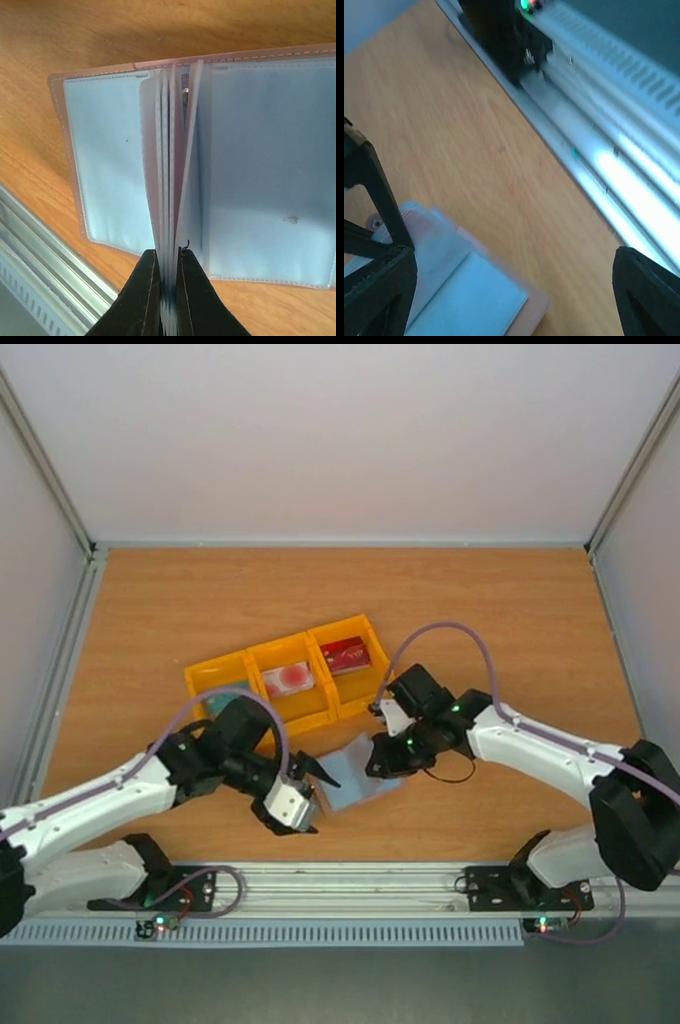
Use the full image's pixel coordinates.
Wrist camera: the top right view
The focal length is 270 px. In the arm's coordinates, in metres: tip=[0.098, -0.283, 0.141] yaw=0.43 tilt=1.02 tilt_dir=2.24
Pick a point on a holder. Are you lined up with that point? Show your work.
Holder: at (466, 295)
Spot straight below the gripper: (579, 295)
Error right in the picture ≈ -0.070 m
Error up in the picture ≈ -0.002 m
Picture right, in the arm's axes = (cos(yaw), sin(yaw)) = (cos(0.43), sin(0.43)) = (0.909, 0.417)
Picture up, in the arm's axes = (-sin(yaw), cos(yaw)) = (-0.417, 0.909)
Move = error right * picture right + error up * picture up = -0.070 * (0.909, 0.417) + (-0.002) * (-0.417, 0.909) = (-0.063, -0.031) m
Target = tip + move = (0.098, -0.283) + (-0.063, -0.031) = (0.035, -0.314) m
Distance to move = sqrt((-0.063)^2 + (-0.031)^2) = 0.070 m
Lined up (within 0.02 m)? 0.070 >= 0.02, so no
